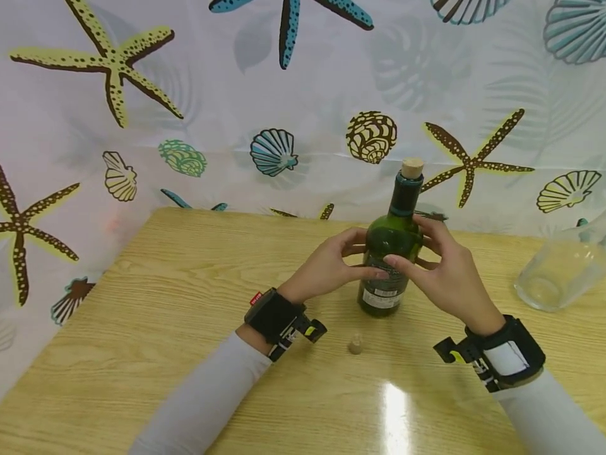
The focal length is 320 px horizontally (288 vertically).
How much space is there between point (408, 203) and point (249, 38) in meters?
0.33

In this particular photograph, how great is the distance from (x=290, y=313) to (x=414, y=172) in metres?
0.23

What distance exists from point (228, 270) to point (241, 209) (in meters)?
0.16

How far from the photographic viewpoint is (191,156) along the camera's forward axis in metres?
0.61

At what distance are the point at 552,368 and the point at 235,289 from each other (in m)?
0.52

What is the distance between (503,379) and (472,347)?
0.04 meters

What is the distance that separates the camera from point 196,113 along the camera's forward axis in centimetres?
54.3

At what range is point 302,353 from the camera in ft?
1.62

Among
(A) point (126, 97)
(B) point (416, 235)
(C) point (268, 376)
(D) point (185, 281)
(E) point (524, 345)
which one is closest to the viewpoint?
(E) point (524, 345)

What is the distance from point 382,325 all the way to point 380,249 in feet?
0.63

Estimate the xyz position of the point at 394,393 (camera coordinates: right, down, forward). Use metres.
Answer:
(0.127, 0.254, 0.428)

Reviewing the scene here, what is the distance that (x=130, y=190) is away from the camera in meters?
0.66

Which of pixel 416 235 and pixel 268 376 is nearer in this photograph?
pixel 416 235

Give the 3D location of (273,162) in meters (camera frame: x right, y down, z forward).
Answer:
(-0.053, -0.130, 0.584)

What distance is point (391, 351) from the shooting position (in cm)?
47.3

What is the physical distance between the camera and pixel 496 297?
531 millimetres

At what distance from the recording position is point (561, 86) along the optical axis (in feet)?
1.29

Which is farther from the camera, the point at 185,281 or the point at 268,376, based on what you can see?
the point at 185,281

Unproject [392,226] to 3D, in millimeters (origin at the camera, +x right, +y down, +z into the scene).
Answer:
(110, -1, 378)

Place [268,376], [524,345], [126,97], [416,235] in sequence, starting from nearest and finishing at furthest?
1. [524,345]
2. [416,235]
3. [268,376]
4. [126,97]

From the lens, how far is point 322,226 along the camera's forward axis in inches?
26.79

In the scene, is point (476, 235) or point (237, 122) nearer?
point (237, 122)

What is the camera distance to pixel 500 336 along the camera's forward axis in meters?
0.29
